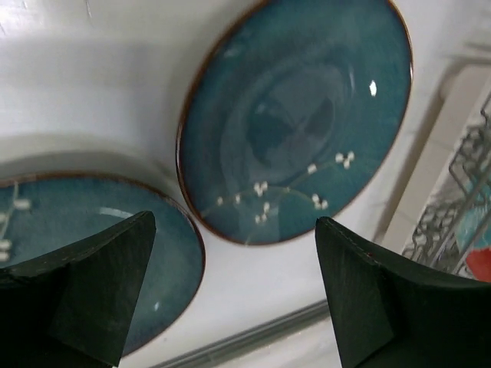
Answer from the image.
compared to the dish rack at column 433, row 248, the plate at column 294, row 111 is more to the left in this shot.
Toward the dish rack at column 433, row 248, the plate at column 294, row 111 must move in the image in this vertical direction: down.
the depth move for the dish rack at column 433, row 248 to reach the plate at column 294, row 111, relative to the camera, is closer
